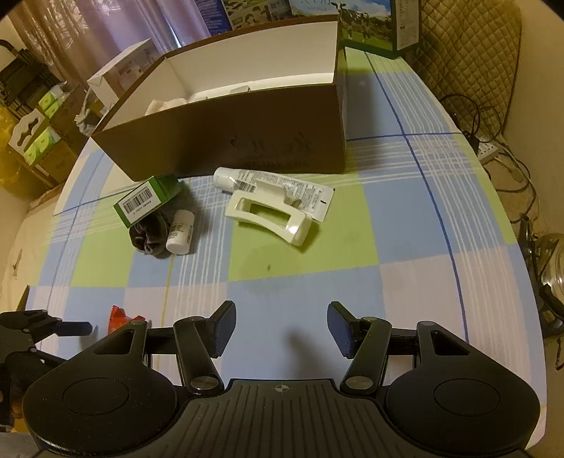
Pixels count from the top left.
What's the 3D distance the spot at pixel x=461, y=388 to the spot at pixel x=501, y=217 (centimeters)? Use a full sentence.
The spot at pixel x=461, y=388 and the spot at pixel x=501, y=217 are 26.7 centimeters apart.
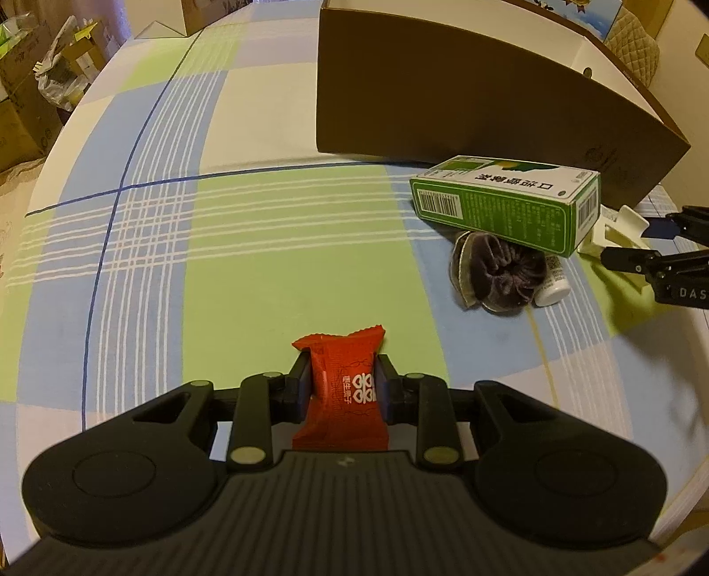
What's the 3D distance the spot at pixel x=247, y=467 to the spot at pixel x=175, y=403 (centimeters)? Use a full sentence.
The spot at pixel x=247, y=467 and the spot at pixel x=175, y=403 are 4.1 centimeters apart.
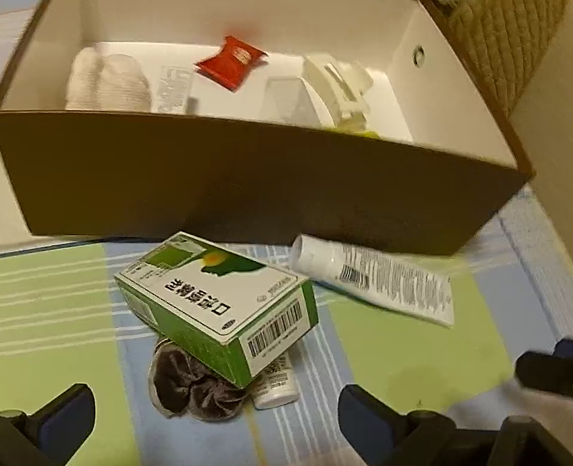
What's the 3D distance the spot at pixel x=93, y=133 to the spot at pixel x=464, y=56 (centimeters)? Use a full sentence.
The spot at pixel x=93, y=133 and the spot at pixel x=464, y=56 are 31.3 centimeters apart.
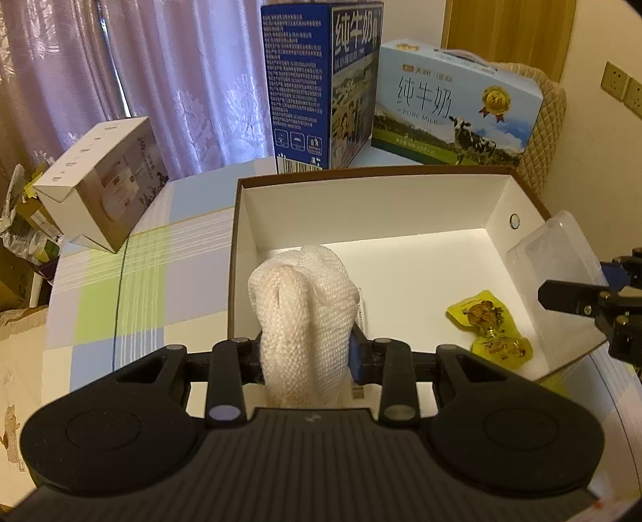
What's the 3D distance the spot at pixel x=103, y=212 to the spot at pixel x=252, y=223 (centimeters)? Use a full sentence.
The spot at pixel x=103, y=212 and the spot at pixel x=252, y=223 are 22.5 centimeters apart.
